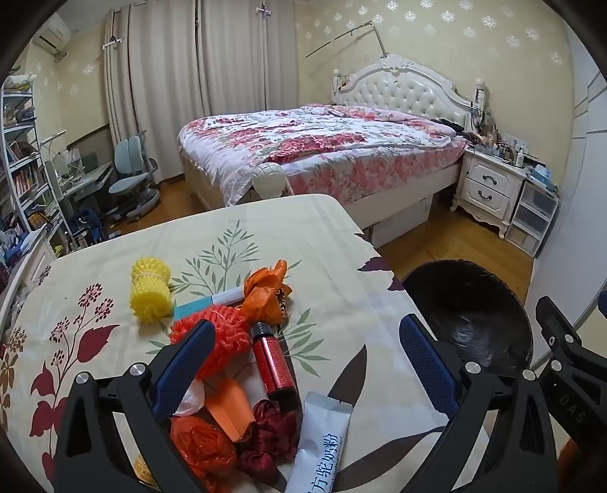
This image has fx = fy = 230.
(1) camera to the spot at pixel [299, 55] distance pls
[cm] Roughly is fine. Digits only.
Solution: 239
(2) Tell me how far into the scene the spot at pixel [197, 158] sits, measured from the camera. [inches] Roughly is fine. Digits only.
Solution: 40
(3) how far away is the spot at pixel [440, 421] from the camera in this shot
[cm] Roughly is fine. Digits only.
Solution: 13
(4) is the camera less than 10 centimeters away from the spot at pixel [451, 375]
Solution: Yes
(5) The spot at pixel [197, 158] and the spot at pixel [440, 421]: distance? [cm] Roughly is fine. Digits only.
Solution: 126
